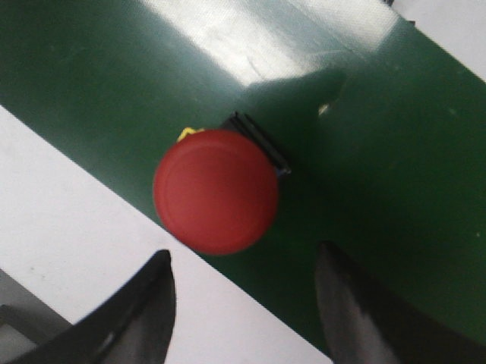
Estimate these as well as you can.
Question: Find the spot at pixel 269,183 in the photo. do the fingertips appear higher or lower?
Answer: Lower

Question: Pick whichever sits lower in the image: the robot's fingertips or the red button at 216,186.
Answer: The robot's fingertips

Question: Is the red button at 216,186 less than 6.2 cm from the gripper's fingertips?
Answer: Yes

